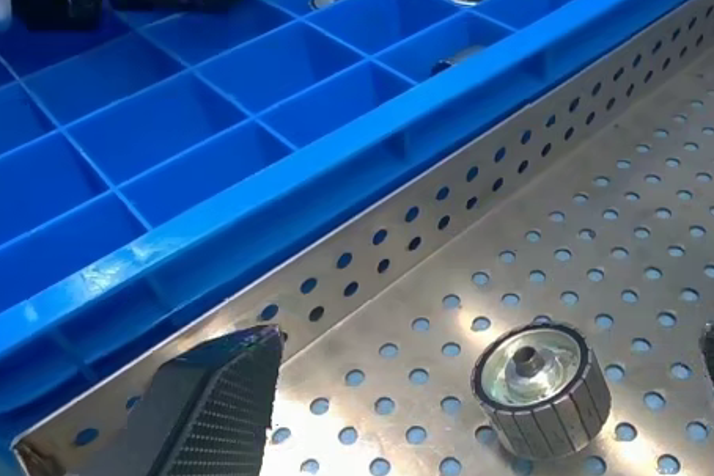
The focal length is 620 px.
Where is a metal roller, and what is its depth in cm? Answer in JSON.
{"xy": [540, 385], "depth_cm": 17.8}
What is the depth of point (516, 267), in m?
0.25
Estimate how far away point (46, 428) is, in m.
0.16
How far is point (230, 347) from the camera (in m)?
0.09
